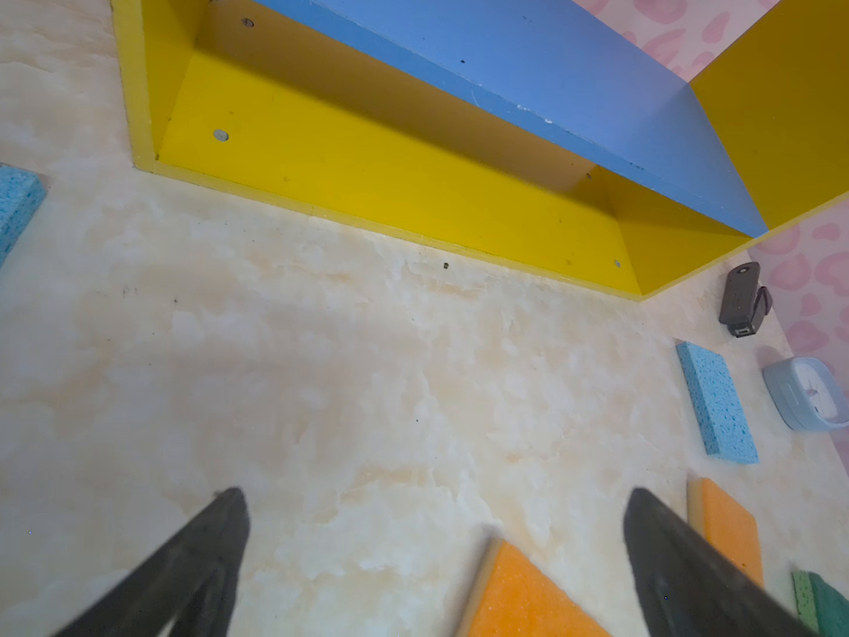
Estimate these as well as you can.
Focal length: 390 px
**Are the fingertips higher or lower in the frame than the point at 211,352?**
Lower

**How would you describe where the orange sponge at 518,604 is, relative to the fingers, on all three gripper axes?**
Right: 5.3 cm, down: 17.3 cm and forward: 6.6 cm

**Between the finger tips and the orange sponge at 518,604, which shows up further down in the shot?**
The orange sponge at 518,604

